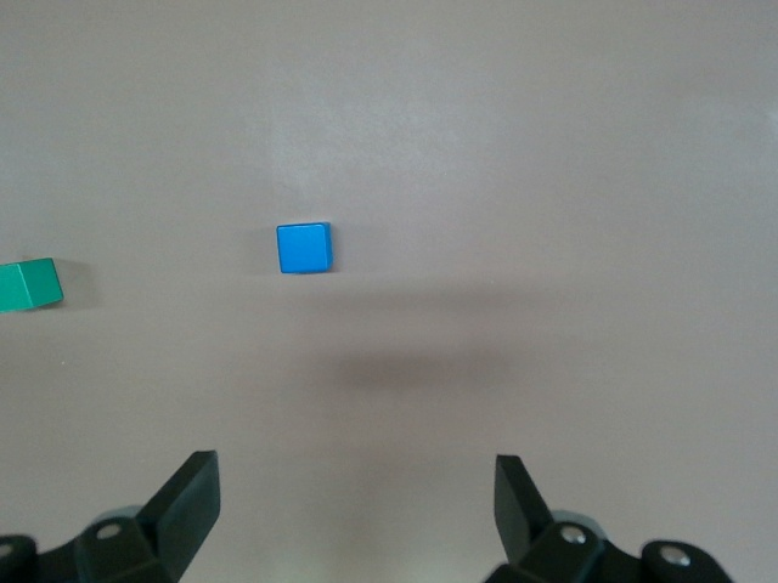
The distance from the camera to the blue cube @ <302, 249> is 48.5 centimeters.
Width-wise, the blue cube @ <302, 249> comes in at 5.7 centimeters.
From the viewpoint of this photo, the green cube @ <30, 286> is 49.8 centimeters away.
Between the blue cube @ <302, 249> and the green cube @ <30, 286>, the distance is 29.6 centimeters.
